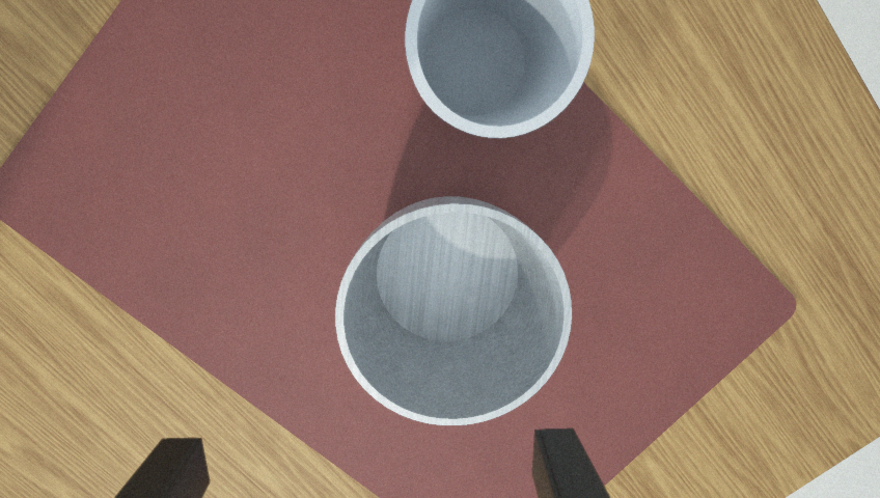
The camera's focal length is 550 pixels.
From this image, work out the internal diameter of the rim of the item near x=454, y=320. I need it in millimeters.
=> 98 millimeters
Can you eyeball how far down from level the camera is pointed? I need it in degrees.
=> 75°
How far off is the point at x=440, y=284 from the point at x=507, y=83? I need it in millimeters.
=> 115 millimeters
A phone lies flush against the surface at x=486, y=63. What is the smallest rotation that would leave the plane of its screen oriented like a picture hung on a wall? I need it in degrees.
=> 90°
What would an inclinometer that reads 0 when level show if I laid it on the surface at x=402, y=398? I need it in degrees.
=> 88°
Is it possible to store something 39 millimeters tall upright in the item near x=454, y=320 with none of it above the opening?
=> yes
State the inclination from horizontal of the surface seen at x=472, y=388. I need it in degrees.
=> 85°
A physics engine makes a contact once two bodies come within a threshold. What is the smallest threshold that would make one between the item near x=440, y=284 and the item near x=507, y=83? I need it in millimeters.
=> 29 millimeters
